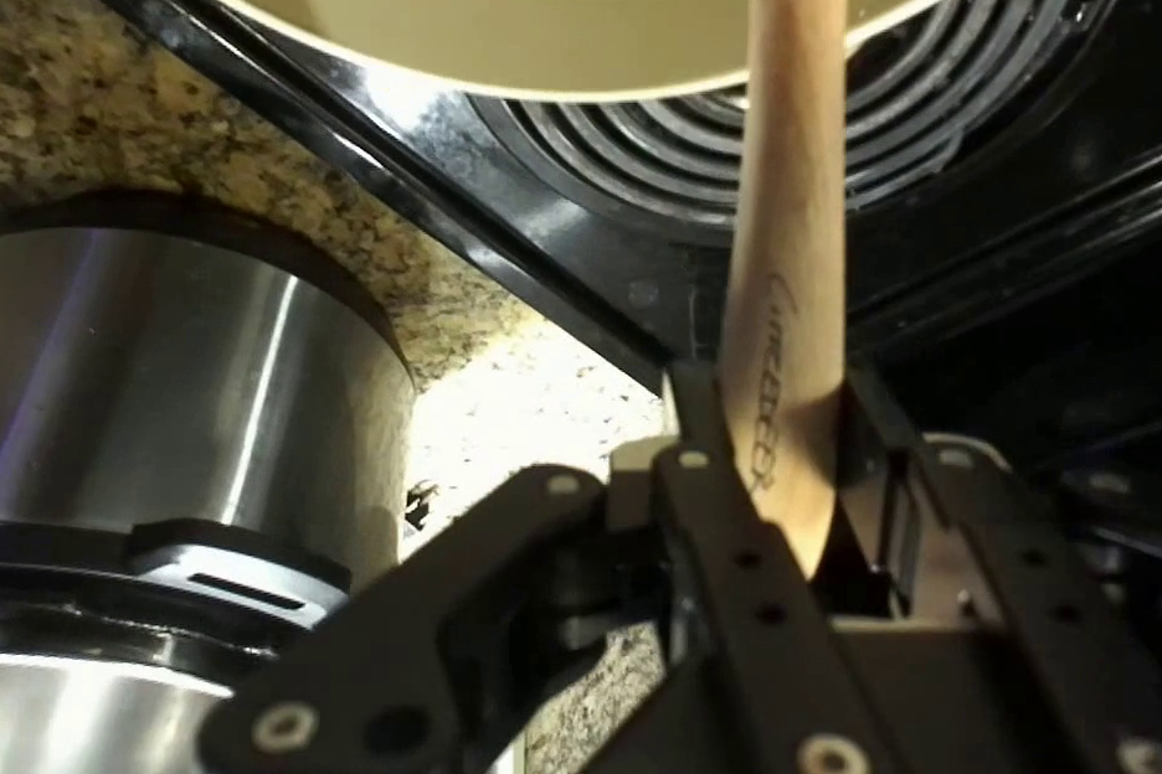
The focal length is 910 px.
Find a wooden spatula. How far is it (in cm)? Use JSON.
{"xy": [782, 338], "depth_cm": 15.6}
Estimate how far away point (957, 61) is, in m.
0.305
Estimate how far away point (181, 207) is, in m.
0.405
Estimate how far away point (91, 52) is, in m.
0.359
